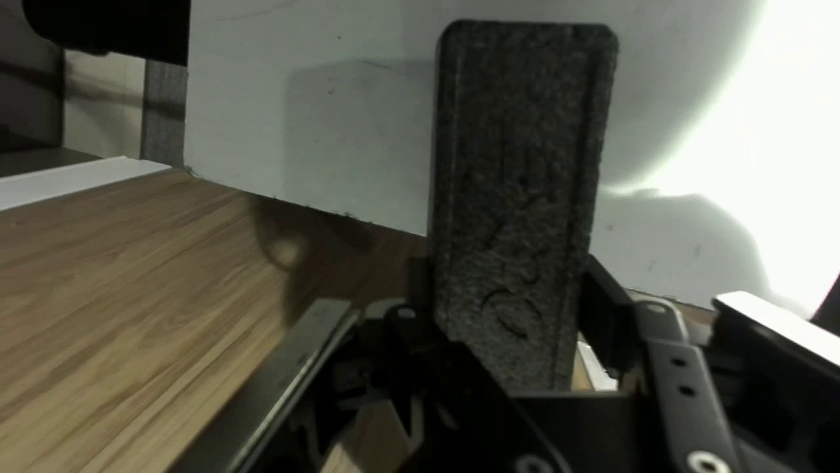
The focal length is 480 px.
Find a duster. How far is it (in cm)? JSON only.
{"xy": [525, 158], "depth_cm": 15.0}
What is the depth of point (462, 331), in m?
0.16
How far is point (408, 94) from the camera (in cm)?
21.7
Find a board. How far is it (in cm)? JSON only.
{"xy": [316, 92], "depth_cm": 22.4}
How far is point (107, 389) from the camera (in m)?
0.51
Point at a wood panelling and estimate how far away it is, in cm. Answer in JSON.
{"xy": [146, 303], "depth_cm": 68.2}
